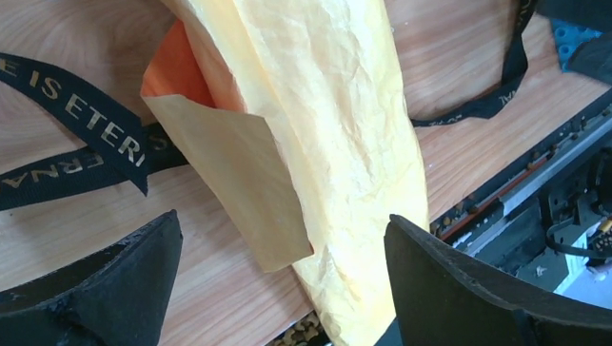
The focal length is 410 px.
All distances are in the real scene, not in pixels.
Q1. Based on this photo, what's the distance between pixel column 228, row 240 and pixel column 361, row 177? Tell me briefly.
A1. Looks like 3.0 inches.

Q2. Identify whichever of pixel column 522, row 323 and pixel column 361, row 177 lies farther from the camera. Tell me briefly.
A2. Pixel column 361, row 177 is more distant.

Q3. Who's farther from the camera here, pixel column 349, row 94 or pixel column 426, row 342? Tell me briefly.
A3. Pixel column 349, row 94, I'd say.

Q4. Say the depth of pixel column 228, row 240. Tell me briefly.
A4. About 8.4 inches.

Q5. How far off is pixel column 244, row 22 from pixel column 426, row 342? Tell me briefly.
A5. I'd say 4.8 inches.

Q6. For this image, is pixel column 9, row 235 less than 11 inches away from the camera? (yes/no)
A6. Yes.

Q7. depth from camera for pixel column 244, row 22
Tell me briefly.
A7. 6.0 inches from the camera.

